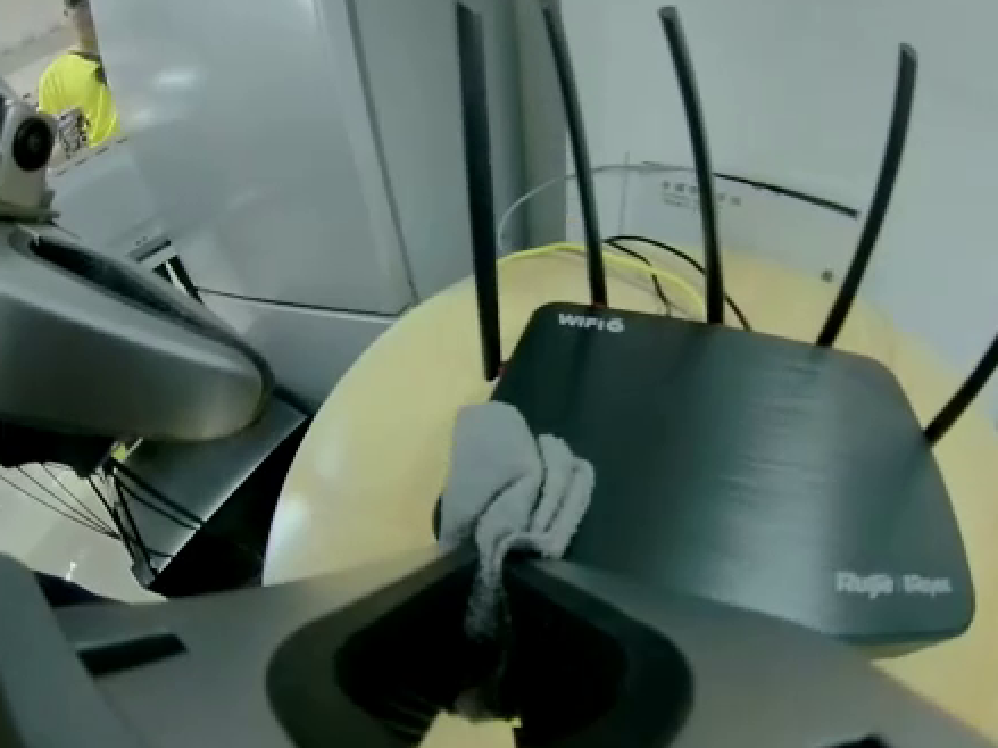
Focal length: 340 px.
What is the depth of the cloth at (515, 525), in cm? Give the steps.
Real size ≈ 4.9 cm
Edge pixels: (440, 511), (575, 536)
Size in the image = √((575 - 440)² + (536 - 511)²) = 137 px
Depth = focal length × real size / size in the image = 340 × 4.9 / 137 = 12.2 cm
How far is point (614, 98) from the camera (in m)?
0.377
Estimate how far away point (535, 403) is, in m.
0.166
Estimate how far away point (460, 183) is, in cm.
46.6
